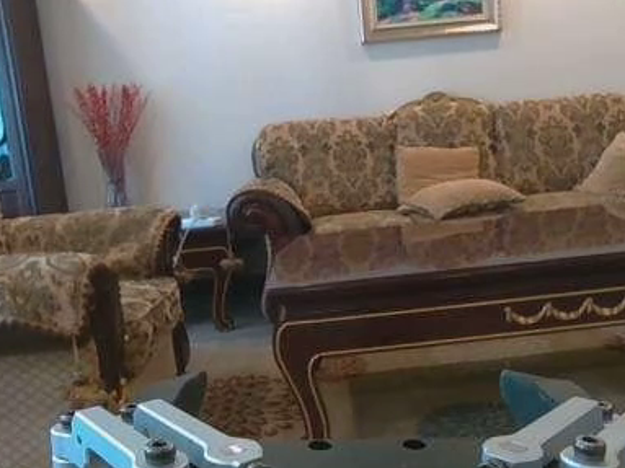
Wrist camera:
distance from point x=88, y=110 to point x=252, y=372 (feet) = 6.0
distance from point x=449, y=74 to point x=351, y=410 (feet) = 7.6
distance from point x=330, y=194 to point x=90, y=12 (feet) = 5.6
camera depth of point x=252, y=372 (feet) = 8.2
